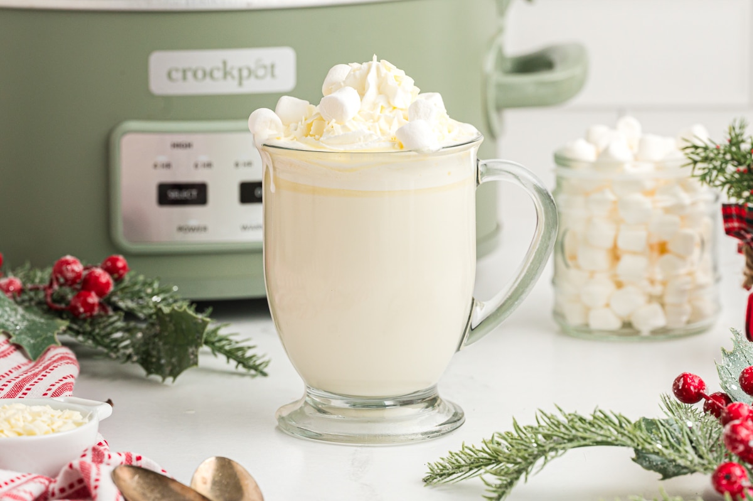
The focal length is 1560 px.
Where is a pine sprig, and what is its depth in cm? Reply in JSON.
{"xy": [144, 325], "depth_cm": 82.1}
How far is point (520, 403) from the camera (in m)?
0.72
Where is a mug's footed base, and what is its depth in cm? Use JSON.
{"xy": [369, 417], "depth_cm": 66.5}
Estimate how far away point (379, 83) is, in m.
0.65
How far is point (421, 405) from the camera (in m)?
0.67
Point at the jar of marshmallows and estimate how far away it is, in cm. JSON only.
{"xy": [633, 236], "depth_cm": 80.7}
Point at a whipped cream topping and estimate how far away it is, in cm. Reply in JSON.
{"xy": [361, 114], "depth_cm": 64.0}
